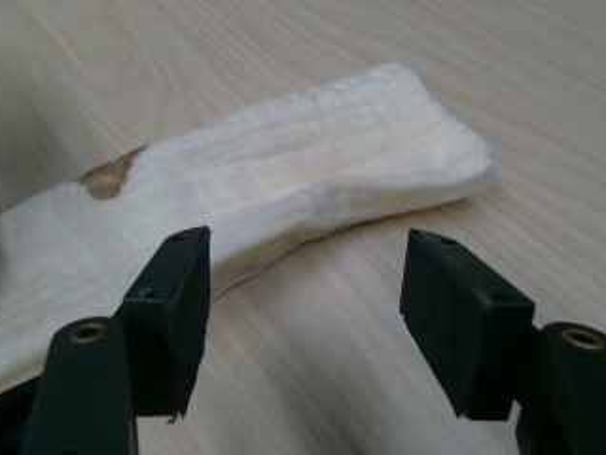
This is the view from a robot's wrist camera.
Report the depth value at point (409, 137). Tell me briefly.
The range from the camera to point (409, 137) is 17.0 cm.
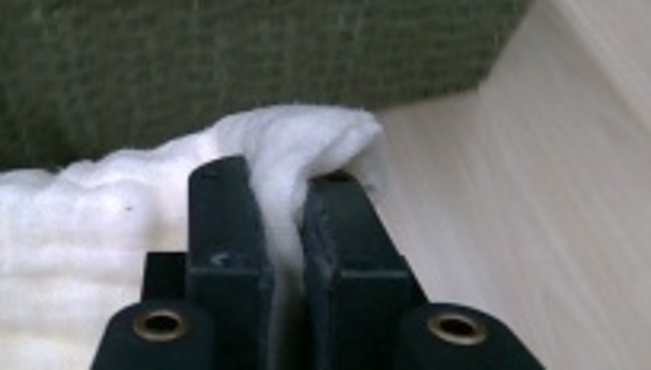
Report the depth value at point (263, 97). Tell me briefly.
The range from the camera to point (263, 97) is 28.5 cm.
